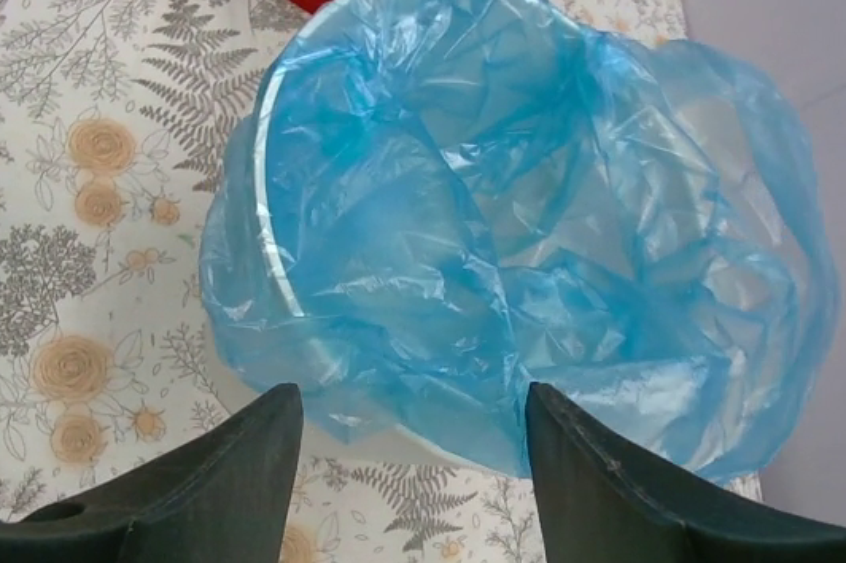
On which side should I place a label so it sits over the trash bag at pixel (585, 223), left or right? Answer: right
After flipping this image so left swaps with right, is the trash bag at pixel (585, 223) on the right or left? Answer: left
